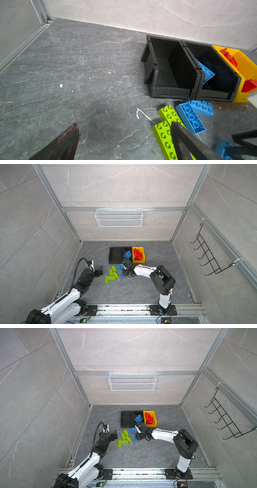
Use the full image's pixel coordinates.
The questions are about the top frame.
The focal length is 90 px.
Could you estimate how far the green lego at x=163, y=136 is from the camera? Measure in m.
Roughly 0.199 meters.
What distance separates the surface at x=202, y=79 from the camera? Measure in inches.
The depth is 9.5 inches.
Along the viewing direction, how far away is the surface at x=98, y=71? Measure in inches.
11.2 inches from the camera.
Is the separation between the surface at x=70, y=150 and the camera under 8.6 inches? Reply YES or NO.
YES
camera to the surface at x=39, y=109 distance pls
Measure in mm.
Looks like 200 millimeters.
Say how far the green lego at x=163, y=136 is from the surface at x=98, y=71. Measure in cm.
My estimate is 22.9 centimeters.
